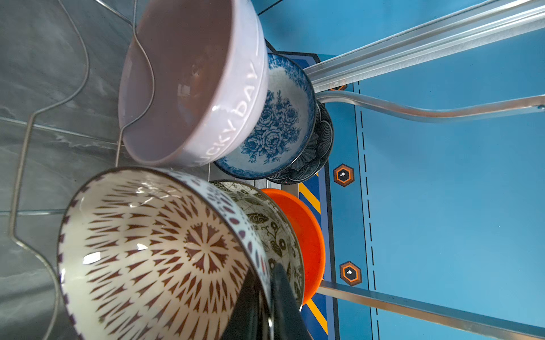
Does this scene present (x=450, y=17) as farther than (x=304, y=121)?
Yes

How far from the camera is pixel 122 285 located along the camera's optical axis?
11.8 centimetres

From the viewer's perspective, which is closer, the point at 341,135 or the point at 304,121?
the point at 304,121

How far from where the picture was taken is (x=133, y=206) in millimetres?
114

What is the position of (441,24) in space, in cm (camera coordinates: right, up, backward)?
(29.0, 21.9, -31.5)

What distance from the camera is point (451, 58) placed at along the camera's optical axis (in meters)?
0.334

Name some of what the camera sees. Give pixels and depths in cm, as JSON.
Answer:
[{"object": "lattice bowl", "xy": [153, 250], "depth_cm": 12.9}, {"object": "dish rack", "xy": [427, 309], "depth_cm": 20.7}]

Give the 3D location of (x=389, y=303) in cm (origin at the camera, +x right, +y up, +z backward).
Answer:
(14.2, -14.9, -22.2)

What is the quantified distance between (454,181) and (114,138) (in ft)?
1.577

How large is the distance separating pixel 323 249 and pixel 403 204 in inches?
10.83

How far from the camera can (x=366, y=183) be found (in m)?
0.400

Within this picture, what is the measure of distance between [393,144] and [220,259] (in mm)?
389

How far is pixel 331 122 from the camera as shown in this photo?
23.8 cm

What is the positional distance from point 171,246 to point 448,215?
1.406ft

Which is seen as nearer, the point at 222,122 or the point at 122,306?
the point at 222,122

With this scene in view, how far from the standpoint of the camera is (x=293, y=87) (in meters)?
0.198

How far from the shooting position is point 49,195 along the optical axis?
127mm

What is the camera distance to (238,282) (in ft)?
0.392
